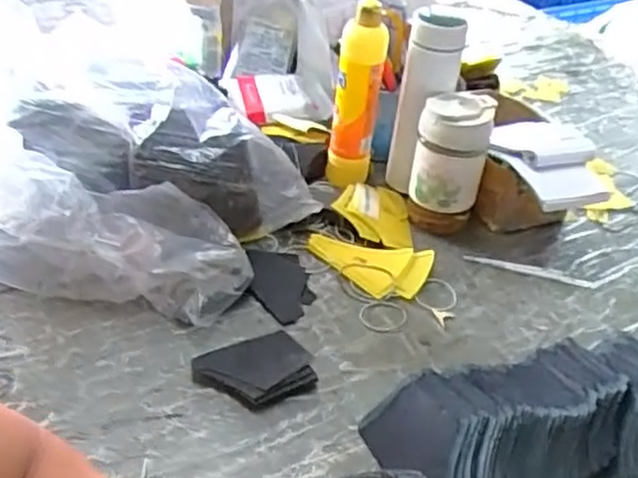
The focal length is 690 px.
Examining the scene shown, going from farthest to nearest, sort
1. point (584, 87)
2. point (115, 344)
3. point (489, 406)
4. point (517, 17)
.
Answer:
point (517, 17), point (584, 87), point (115, 344), point (489, 406)

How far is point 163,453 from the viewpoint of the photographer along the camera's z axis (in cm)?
55.0

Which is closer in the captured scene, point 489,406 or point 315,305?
point 489,406

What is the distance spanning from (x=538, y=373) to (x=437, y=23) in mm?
400

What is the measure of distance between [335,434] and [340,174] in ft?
1.275

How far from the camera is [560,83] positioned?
117.3 cm

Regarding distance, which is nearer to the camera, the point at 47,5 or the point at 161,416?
the point at 161,416

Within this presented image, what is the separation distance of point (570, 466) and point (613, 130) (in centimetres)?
68.2

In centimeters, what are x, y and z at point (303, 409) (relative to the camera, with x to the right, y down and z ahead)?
(-1.4, 14.9, 59.9)

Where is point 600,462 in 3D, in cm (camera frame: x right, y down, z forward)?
(22.5, 17.9, 54.9)

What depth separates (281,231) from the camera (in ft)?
2.588

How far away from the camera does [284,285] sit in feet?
2.342

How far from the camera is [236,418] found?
0.583 m

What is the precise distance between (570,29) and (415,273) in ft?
2.800

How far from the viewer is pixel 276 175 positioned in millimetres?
737

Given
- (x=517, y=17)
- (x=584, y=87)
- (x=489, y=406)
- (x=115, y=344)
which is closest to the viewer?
(x=489, y=406)

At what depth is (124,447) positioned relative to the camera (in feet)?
1.810

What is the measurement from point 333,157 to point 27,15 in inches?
29.62

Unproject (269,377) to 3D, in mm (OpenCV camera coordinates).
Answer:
(-44, 123, 607)

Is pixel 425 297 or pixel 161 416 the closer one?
pixel 161 416

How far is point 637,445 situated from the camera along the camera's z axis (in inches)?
21.94

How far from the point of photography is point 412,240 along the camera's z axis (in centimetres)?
79.4

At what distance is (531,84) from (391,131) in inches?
14.92
